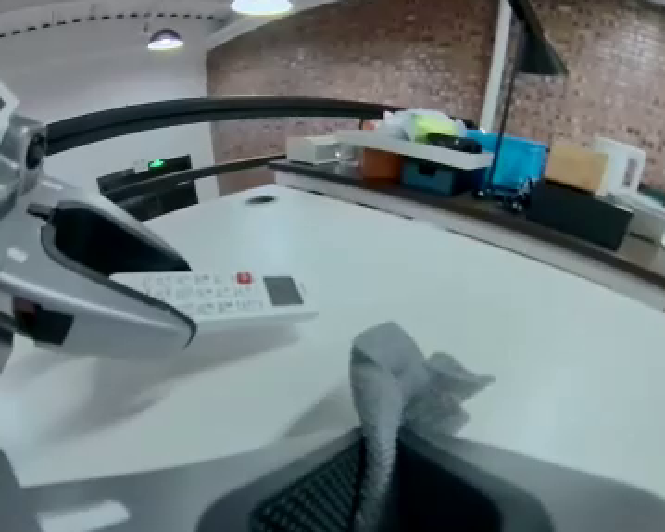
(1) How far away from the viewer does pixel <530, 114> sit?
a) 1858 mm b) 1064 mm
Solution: a) 1858 mm
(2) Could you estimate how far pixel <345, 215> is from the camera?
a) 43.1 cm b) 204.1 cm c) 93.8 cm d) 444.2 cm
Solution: a) 43.1 cm
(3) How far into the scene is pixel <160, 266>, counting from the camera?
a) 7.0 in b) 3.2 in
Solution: a) 7.0 in
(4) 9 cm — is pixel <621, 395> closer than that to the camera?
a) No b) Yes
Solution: a) No
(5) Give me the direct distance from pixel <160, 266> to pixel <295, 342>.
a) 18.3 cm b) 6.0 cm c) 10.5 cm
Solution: c) 10.5 cm
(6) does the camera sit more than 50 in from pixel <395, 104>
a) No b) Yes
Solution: b) Yes
